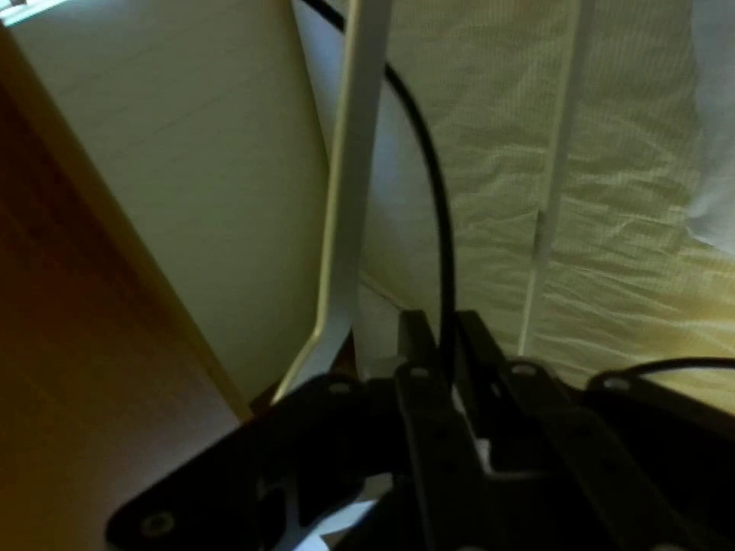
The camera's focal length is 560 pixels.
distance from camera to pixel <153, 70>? about 105.7 cm
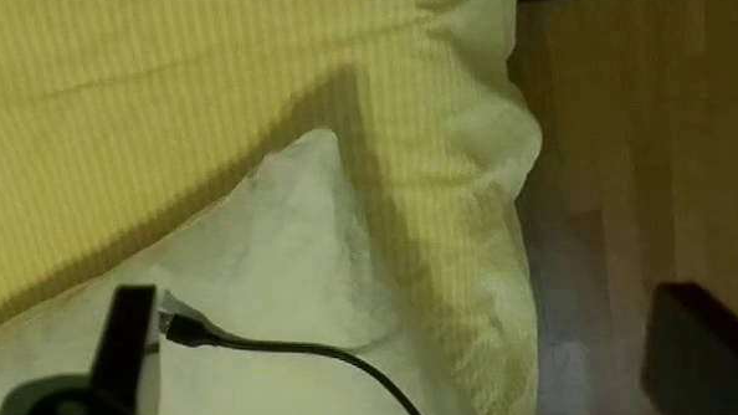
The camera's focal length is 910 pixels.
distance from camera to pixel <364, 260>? about 51.6 cm
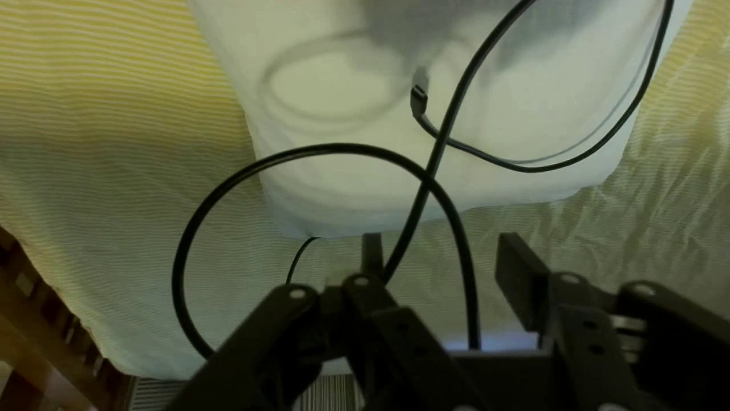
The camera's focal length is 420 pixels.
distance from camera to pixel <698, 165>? about 65.1 cm
